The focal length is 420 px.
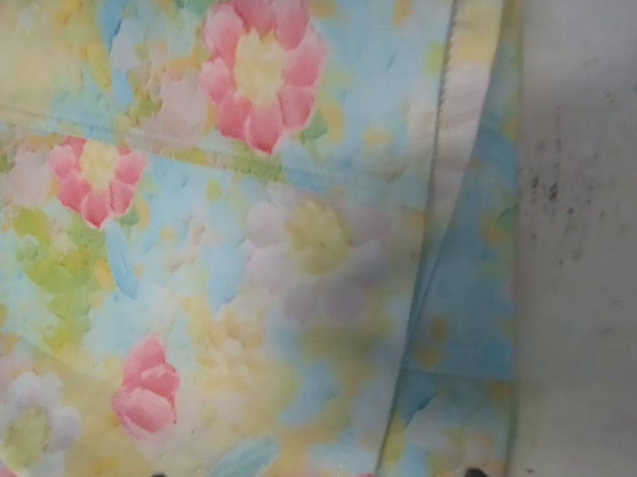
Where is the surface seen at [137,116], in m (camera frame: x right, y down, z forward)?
(-0.067, -0.042, 0.156)

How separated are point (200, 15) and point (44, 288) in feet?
0.399

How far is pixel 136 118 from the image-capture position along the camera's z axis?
15.6cm

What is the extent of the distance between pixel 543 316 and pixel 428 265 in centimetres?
3.7

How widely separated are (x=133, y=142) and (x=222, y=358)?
82 millimetres

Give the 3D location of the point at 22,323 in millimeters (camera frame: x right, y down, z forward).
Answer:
(-128, 35, 180)

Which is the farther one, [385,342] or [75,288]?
[75,288]

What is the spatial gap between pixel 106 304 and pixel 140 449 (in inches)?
2.12

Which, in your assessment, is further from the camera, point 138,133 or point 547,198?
point 138,133

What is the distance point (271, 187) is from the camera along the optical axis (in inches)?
5.61

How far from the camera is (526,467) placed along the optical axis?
130mm

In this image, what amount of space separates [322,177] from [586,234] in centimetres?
8.2

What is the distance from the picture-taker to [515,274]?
136 mm

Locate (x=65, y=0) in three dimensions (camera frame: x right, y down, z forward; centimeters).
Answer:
(-9.8, -8.6, 16.5)

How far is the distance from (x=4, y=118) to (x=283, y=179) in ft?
0.425

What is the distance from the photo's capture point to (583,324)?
5.10 inches

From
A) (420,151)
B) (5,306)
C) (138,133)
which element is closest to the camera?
(420,151)

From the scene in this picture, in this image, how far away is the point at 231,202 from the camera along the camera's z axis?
0.483 ft

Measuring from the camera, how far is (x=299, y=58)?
0.441 ft

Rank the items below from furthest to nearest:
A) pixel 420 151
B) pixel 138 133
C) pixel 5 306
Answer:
1. pixel 5 306
2. pixel 138 133
3. pixel 420 151

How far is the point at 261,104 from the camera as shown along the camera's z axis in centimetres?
13.9

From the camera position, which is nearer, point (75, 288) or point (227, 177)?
point (227, 177)

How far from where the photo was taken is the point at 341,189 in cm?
13.7
